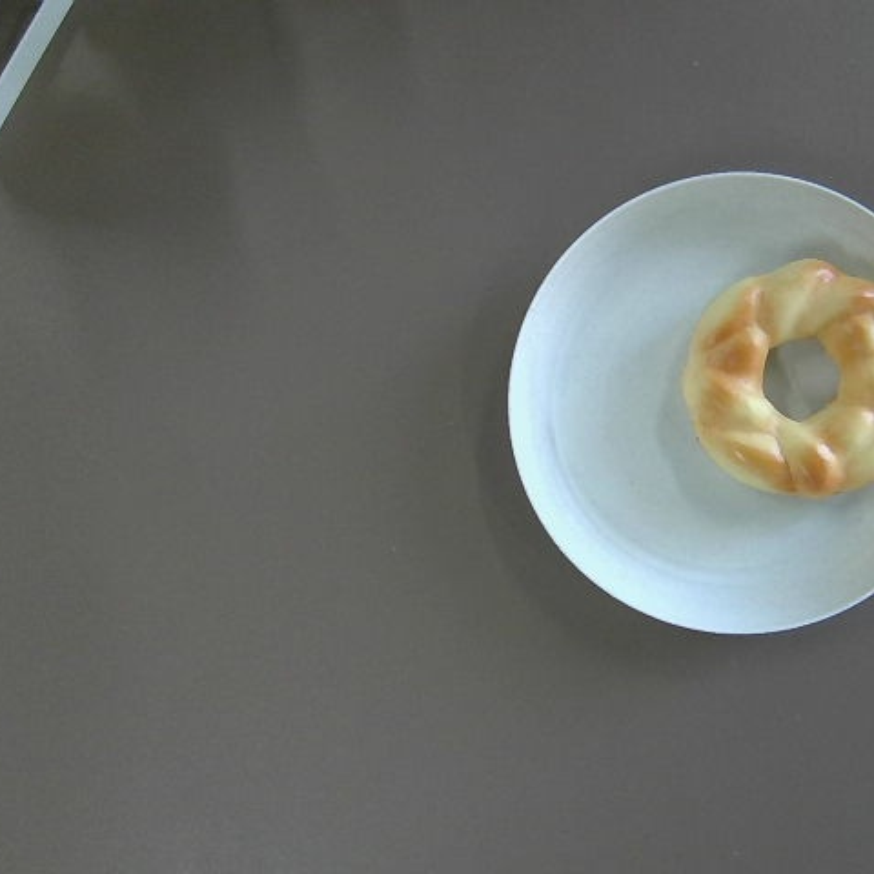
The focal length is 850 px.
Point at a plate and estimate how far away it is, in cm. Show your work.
Location: (698, 550)
Edge pixels: (741, 173), (741, 632)
Size in the image = 632 − 173 = 459 px
True size ≈ 20.3 cm
Depth = focal length × true size ÷ size in the image = 850 × 20.3 ÷ 459 = 37.6 cm
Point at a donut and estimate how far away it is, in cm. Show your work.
Location: (829, 454)
Edge pixels: (759, 487), (848, 275)
Size in the image = √((848 − 759)² + (487 − 275)²) = 230 px
True size ≈ 10.0 cm
Depth = focal length × true size ÷ size in the image = 850 × 10.0 ÷ 230 = 37.0 cm
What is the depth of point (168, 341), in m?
0.399
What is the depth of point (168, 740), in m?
0.395
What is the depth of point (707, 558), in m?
0.385
